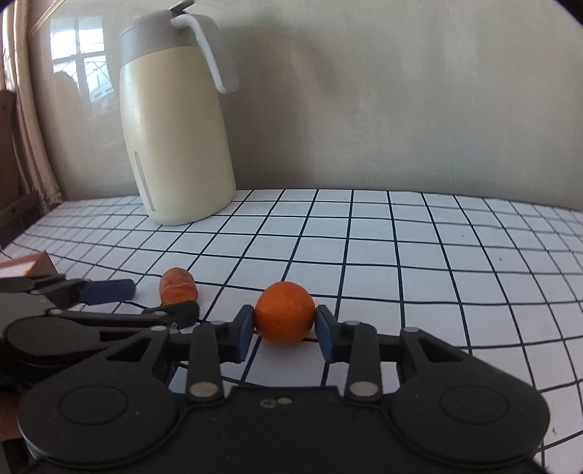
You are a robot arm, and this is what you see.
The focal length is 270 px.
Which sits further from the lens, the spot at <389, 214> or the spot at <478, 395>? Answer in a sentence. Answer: In terms of distance to the camera, between the spot at <478, 395> and the spot at <389, 214> the larger belongs to the spot at <389, 214>.
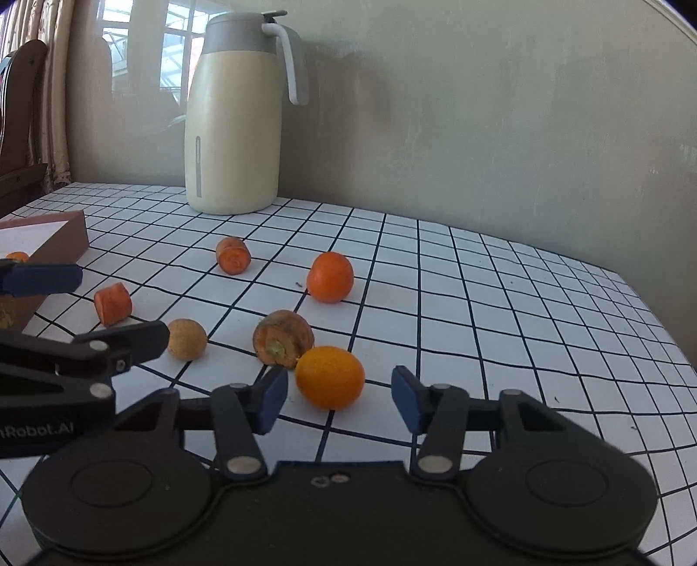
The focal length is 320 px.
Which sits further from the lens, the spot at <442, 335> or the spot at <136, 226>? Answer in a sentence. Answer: In terms of distance to the camera, between the spot at <136, 226> and the spot at <442, 335> the larger belongs to the spot at <136, 226>.
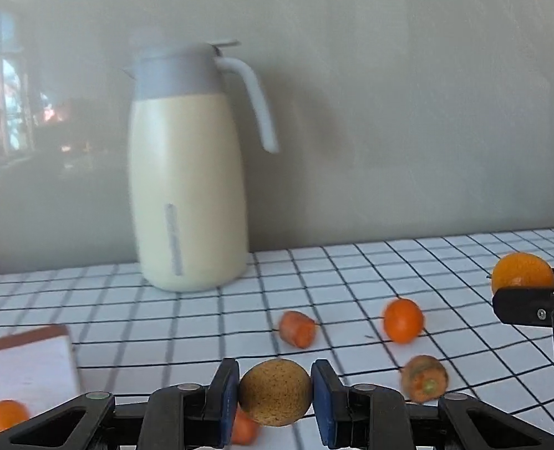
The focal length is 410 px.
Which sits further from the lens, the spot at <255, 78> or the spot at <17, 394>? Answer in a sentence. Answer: In terms of distance to the camera, between the spot at <17, 394> and the spot at <255, 78> the larger belongs to the spot at <255, 78>.
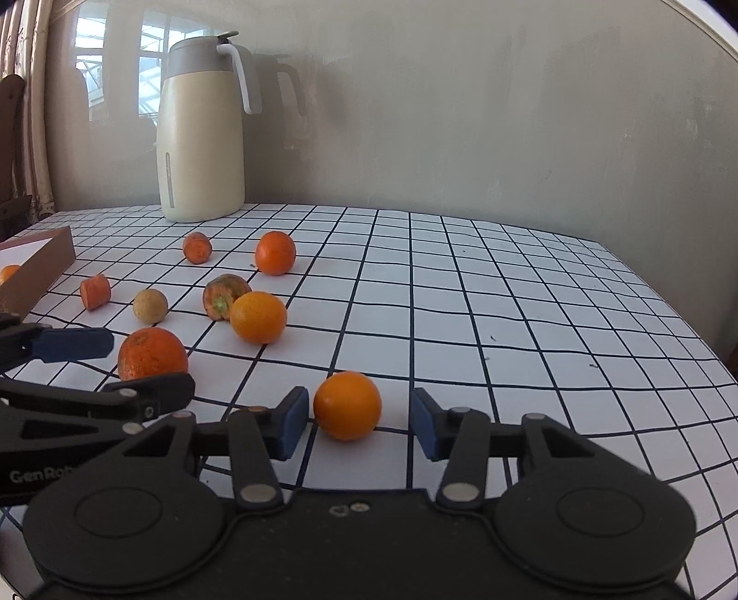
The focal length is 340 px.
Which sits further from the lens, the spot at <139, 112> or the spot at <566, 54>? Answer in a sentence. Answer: In terms of distance to the camera, between the spot at <566, 54> and the spot at <139, 112> the larger belongs to the spot at <139, 112>.
